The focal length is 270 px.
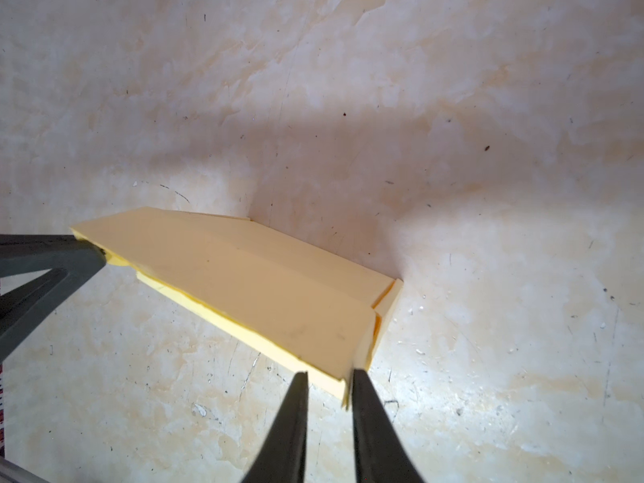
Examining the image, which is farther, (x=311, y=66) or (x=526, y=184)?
(x=311, y=66)

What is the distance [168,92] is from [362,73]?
21.8 centimetres

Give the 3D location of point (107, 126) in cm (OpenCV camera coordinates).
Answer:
(-26.3, -13.3, 33.5)

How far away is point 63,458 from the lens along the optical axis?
38.9 centimetres

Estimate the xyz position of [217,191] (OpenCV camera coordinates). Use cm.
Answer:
(-10.4, -4.7, 27.5)

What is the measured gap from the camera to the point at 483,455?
7.65 inches

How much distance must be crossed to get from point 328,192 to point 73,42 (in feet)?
1.345

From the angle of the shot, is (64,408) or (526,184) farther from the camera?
(64,408)

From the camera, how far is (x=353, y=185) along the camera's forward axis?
0.729 ft

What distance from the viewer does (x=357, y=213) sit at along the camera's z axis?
0.222m

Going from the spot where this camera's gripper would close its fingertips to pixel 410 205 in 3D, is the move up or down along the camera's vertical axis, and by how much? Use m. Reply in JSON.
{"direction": "up", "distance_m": 0.074}

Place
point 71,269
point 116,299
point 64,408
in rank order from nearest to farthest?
point 71,269
point 116,299
point 64,408

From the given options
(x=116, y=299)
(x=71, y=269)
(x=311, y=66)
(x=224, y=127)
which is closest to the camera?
(x=71, y=269)

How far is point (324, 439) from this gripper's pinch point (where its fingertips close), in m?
0.184

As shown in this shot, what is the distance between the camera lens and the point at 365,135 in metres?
0.217

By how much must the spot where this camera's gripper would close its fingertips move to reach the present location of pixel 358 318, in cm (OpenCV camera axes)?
(1.4, -1.9, 1.5)

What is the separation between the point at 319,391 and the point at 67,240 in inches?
8.05

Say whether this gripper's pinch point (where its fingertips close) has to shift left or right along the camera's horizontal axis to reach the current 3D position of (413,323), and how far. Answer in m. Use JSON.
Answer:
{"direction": "right", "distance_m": 0.070}

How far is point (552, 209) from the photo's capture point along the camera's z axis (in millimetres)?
173

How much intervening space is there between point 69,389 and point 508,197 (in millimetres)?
556

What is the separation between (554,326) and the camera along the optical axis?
0.176 meters

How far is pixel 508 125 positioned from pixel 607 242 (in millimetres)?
91

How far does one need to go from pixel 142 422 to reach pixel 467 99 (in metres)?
0.452

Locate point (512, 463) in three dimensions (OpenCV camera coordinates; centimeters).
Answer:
(13.2, 14.4, 18.7)

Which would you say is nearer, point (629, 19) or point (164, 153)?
point (629, 19)

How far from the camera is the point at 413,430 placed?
212 millimetres

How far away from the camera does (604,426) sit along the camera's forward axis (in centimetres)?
16.8
